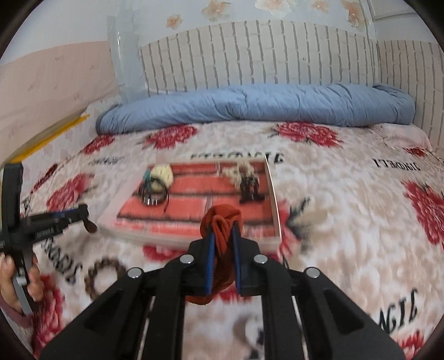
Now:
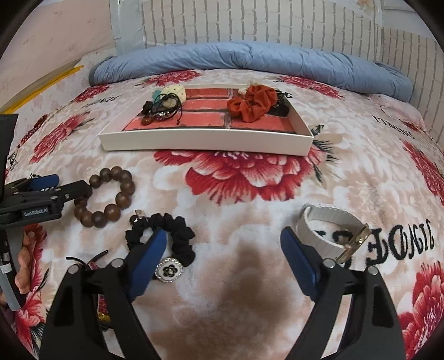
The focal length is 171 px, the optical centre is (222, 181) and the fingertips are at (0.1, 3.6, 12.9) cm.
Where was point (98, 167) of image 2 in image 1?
[100, 251]
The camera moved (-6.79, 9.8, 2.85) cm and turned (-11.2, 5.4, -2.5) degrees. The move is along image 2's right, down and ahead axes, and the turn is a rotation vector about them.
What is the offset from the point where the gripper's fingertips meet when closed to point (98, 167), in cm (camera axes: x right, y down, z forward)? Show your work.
In image 1: (100, 251)
Lens distortion: too large to triangulate
Depth by eye: about 22.1 cm
Right of the camera: about -19.8 cm
Down from the camera: about -2.2 cm
Offset = (right, down, depth) - fingertips = (-19.8, -2.2, 22.1) - (0.1, 3.6, 12.9) = (-19.9, -5.8, 9.2) cm
Between the fingers? no
